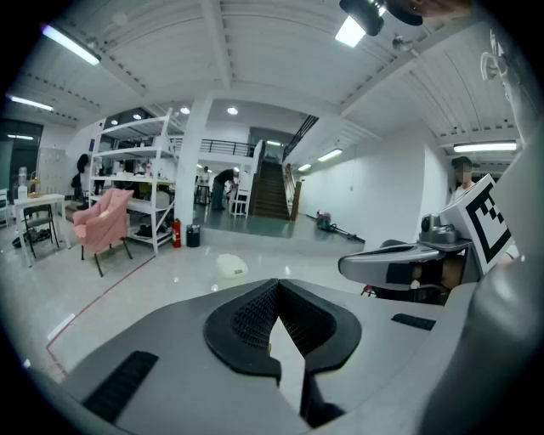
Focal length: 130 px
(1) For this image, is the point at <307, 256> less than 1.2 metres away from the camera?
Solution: no
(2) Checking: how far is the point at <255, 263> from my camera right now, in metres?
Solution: 1.74 metres
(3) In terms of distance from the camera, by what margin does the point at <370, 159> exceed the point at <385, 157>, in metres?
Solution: 0.43 metres
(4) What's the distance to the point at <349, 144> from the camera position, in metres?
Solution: 3.01 metres
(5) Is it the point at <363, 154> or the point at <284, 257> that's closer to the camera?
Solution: the point at <284, 257>
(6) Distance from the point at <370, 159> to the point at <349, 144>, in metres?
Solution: 0.87 metres
